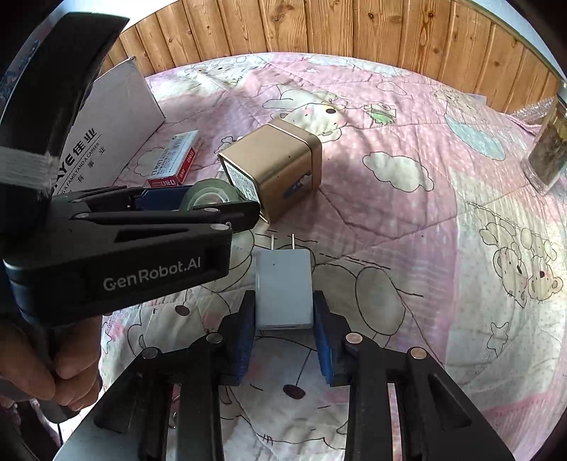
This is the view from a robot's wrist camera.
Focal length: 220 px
> Should a rope on the small carton at pixel (x=174, y=164) be pulled leftwards to centre it in the frame?
no
> Looking from the bottom of the picture upward, is the pale grey plug charger at pixel (x=284, y=290) seen later than the tape roll at pixel (x=211, y=191)?
no
